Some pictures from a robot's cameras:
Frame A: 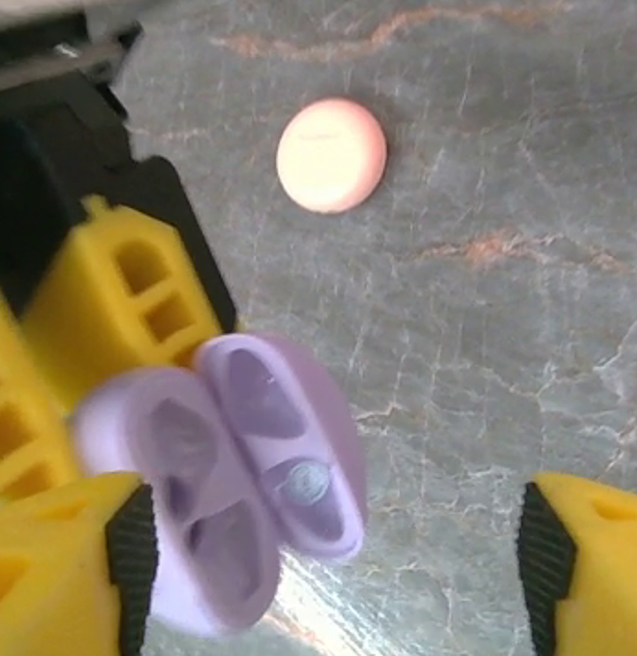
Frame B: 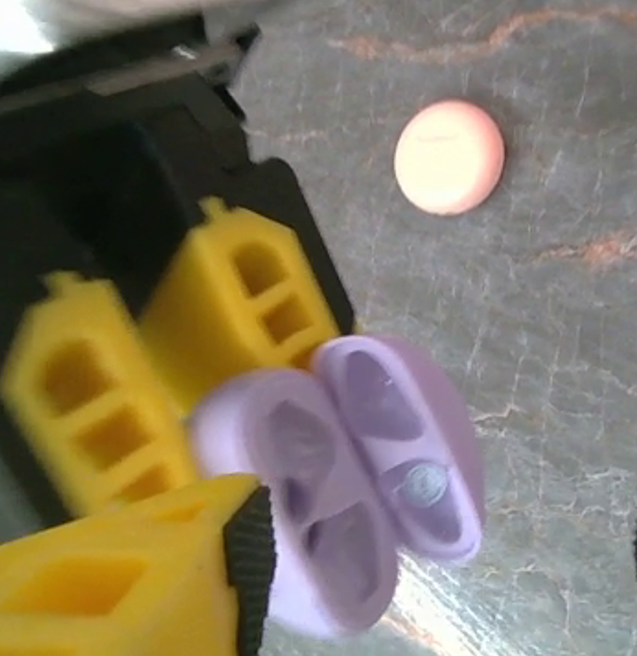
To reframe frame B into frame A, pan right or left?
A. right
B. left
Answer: A
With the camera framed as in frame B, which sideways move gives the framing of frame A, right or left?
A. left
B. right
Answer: B
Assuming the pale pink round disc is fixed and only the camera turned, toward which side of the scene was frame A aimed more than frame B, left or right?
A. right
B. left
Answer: A
